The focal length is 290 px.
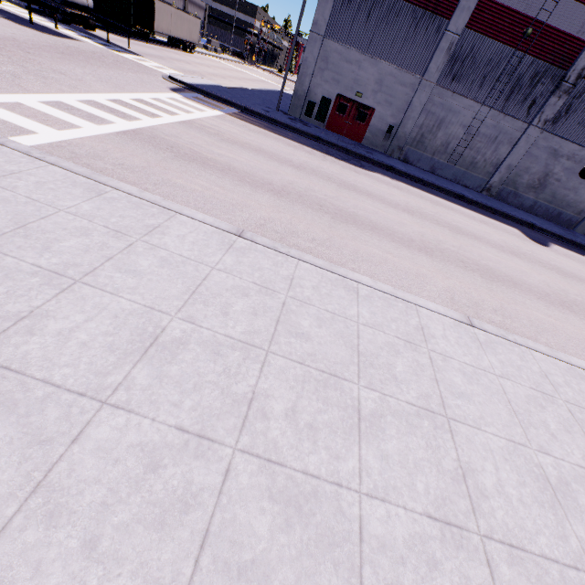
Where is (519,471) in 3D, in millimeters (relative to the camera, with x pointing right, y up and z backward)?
(2750, -2163, -3541)

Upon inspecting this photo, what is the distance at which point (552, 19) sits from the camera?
17.1 metres

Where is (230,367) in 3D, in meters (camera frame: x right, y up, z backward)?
(-0.71, -0.87, -3.36)

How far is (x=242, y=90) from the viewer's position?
80.6 ft

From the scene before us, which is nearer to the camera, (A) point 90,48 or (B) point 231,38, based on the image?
(A) point 90,48

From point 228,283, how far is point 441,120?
23.2 metres

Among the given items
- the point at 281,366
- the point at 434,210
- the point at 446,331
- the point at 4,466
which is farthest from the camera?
the point at 434,210

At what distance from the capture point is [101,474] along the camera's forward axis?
2254mm

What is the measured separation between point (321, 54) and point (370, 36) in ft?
10.7

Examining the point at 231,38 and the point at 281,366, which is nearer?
the point at 281,366

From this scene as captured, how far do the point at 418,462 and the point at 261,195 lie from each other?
24.3 feet

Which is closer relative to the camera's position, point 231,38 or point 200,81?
point 200,81

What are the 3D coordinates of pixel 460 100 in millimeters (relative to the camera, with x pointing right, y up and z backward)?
(11397, 13074, -19875)

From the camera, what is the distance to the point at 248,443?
2775 millimetres

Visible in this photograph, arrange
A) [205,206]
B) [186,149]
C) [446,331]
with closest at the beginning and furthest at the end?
[446,331] < [205,206] < [186,149]

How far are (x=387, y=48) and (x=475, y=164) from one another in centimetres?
1022

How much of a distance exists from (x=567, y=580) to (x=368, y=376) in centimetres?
252

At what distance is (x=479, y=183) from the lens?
2245cm

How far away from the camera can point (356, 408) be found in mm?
3484

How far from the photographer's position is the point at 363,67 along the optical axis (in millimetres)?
19797

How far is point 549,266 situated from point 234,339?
15.3m

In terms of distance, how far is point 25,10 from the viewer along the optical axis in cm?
2156

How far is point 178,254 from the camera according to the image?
15.3 feet
